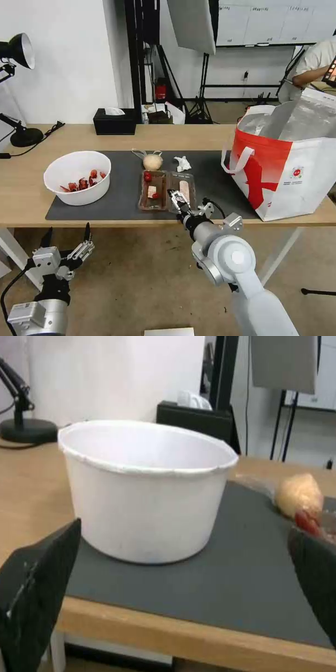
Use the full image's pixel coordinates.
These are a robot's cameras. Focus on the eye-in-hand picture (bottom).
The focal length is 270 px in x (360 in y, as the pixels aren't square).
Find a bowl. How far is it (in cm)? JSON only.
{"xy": [146, 488], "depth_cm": 26.5}
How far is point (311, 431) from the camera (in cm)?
282.2
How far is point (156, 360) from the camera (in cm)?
77.7
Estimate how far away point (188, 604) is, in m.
0.275
